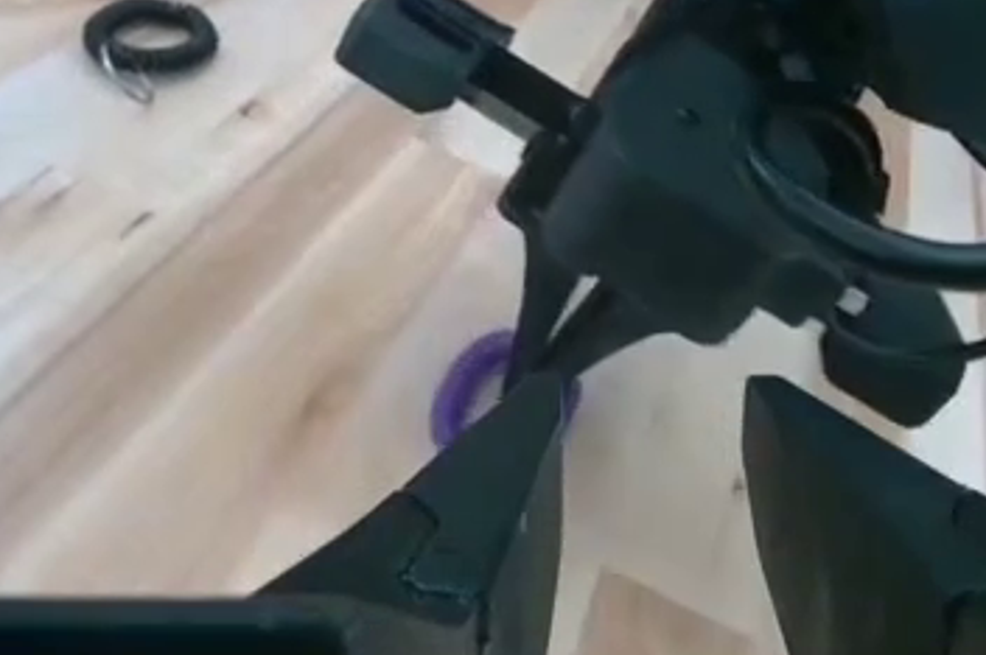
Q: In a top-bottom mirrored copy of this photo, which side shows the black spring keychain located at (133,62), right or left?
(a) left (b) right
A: a
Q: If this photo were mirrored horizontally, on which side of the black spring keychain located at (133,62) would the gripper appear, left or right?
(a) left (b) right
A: a
